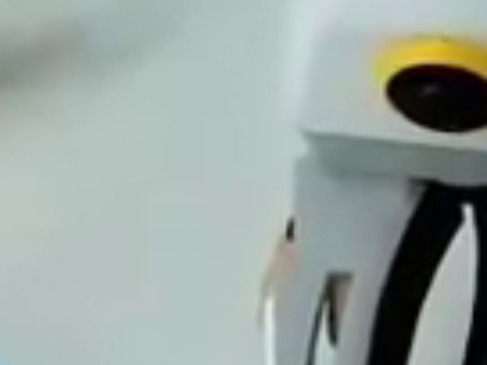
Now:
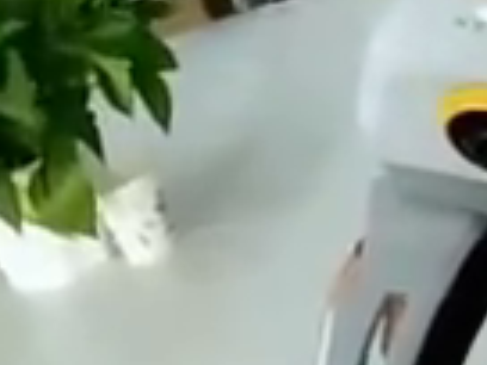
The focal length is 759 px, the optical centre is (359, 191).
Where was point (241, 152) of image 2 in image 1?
[78, 33]
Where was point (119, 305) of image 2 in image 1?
out of view
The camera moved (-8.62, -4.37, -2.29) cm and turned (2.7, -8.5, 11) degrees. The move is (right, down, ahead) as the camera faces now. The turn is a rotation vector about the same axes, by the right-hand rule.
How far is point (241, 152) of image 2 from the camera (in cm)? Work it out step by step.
Match in image 1: (78, 33)
Lens distortion: too large to triangulate
Depth ≈ 89.5 cm
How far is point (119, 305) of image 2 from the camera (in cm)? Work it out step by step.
Match in image 1: out of view, so can't triangulate
Depth ≈ 62.4 cm
